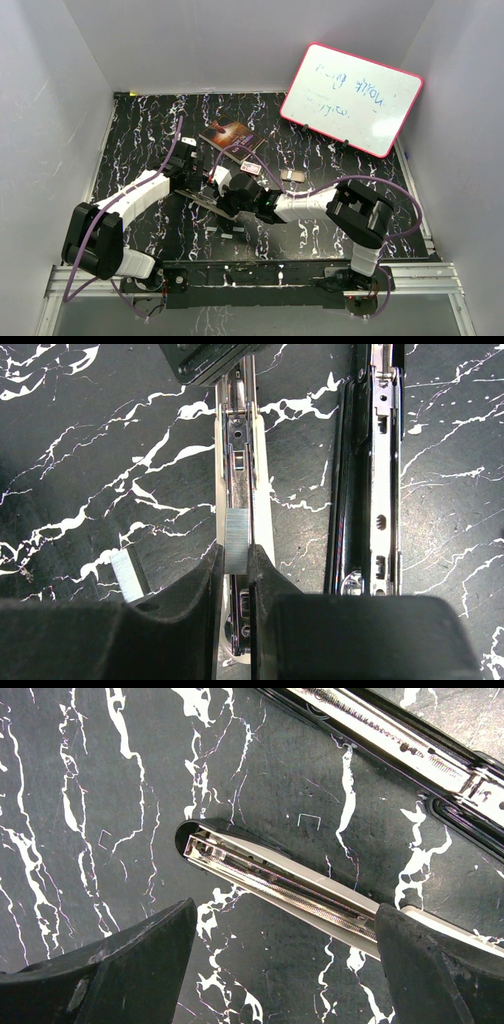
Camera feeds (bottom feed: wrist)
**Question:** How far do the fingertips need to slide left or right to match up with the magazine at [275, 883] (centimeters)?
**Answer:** 0.5 cm left

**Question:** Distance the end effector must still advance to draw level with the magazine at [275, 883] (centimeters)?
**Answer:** approx. 2.8 cm

